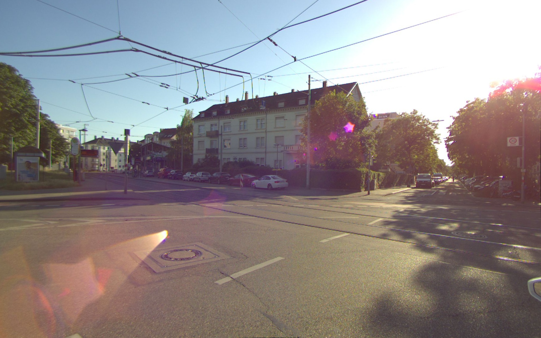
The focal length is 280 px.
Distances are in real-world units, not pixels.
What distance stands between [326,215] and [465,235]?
13.9 feet

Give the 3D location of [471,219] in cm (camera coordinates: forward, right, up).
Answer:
(977, 701, -164)

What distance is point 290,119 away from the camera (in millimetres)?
50934

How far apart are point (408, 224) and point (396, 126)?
55.9m

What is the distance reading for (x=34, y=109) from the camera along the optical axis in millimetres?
34252

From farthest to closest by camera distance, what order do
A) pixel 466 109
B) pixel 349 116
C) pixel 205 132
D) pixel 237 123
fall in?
pixel 205 132 → pixel 237 123 → pixel 349 116 → pixel 466 109

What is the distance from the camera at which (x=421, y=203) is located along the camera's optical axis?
15051 millimetres

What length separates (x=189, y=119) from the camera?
225ft

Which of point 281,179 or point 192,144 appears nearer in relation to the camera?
point 281,179

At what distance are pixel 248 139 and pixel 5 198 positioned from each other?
44343 mm

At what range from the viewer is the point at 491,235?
7239 millimetres

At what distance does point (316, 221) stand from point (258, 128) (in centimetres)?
4712

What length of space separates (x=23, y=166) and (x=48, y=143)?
63284 mm

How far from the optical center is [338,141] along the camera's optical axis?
1394 inches

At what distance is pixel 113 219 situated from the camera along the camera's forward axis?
27.1 feet

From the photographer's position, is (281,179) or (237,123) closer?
(281,179)

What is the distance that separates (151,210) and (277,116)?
44.2 metres

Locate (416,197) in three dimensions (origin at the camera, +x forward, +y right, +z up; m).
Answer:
(19.18, 9.97, -1.77)

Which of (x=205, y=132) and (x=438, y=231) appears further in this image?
(x=205, y=132)

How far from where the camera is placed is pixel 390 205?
13818mm

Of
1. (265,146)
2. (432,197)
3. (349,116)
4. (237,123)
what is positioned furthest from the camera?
(237,123)

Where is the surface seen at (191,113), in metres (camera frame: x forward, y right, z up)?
(70.79, -20.70, 14.12)

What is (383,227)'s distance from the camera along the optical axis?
8112mm
